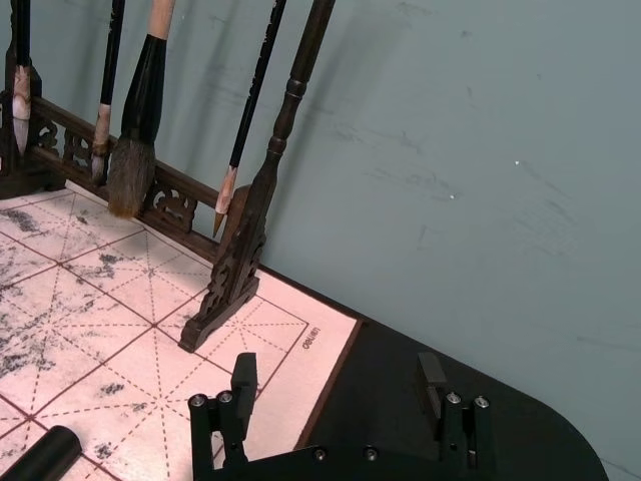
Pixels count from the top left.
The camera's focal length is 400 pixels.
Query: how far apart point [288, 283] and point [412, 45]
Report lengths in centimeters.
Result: 26 cm
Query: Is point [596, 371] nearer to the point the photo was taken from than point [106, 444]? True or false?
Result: False
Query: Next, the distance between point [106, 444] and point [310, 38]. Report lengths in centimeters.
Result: 27 cm
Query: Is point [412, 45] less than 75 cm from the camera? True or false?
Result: True
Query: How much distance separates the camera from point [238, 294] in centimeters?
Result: 34 cm
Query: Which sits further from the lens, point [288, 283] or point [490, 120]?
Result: Point [288, 283]
